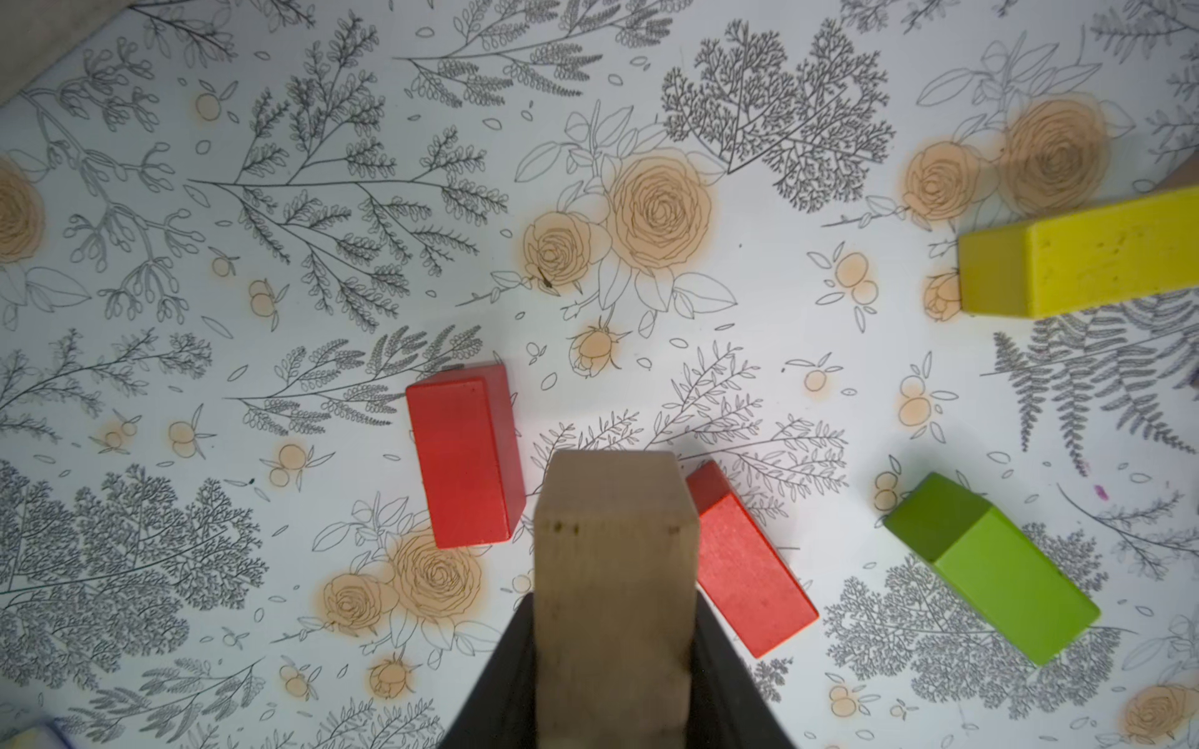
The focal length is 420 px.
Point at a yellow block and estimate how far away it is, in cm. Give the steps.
Position in the image: (1076, 266)
Edge pixels: (1073, 213), (1093, 306)
Span in pixels = √((1093 - 1073)² + (306 - 213)²) = 95 px
Real span ≈ 2.9 cm
Distance from the camera = focal length × real span / span in pixels = 420 × 2.9 / 95 = 12.8 cm
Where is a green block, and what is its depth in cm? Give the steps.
Position in the image: (963, 537)
Edge pixels: (963, 597), (1023, 534)
Span in pixels = √((1023 - 963)² + (597 - 534)²) = 87 px
Real span ≈ 2.9 cm
Distance from the camera = focal length × real span / span in pixels = 420 × 2.9 / 87 = 14.0 cm
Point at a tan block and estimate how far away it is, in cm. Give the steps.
Position in the image: (634, 625)
Edge pixels: (534, 600), (695, 600)
Span in pixels = 695 - 534 = 161 px
Real span ≈ 2.8 cm
Distance from the camera = focal length × real span / span in pixels = 420 × 2.8 / 161 = 7.3 cm
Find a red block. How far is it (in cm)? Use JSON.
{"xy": [747, 581], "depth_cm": 15.5}
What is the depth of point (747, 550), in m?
0.153
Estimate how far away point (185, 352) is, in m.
0.174
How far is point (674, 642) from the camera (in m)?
0.075
